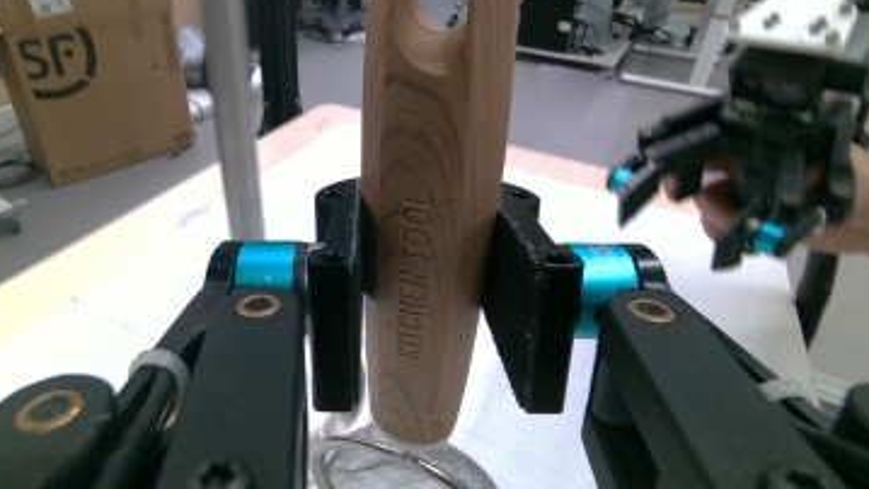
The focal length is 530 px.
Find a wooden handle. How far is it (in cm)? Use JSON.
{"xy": [436, 71], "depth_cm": 8.0}
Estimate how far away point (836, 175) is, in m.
0.270
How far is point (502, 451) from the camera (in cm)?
30.8
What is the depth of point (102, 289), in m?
0.417
